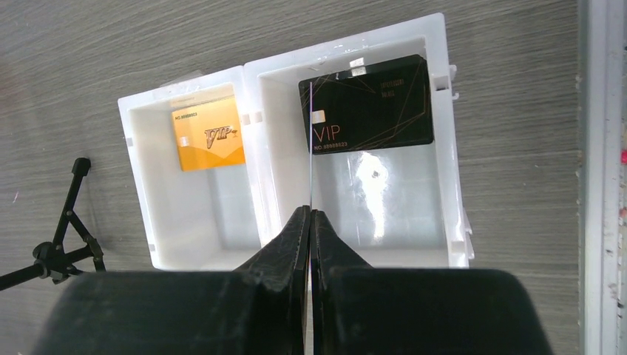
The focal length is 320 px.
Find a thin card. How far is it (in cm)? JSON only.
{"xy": [311, 148], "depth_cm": 23.7}
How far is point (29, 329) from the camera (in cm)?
51.5
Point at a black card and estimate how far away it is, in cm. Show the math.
Location: (369, 103)
Edges: (362, 74), (373, 148)
Apparent span = √((373 - 362)² + (148 - 74)²) = 75 px
Physical span ≈ 5.1 cm
Depth = focal length · physical span / apparent span = 320 · 5.1 / 75 = 21.8 cm
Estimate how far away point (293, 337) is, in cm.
6.1
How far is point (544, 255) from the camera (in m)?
0.231
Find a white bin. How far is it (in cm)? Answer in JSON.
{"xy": [255, 171], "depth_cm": 21.5}
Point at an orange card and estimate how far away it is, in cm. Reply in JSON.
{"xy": [209, 137], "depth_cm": 27.3}
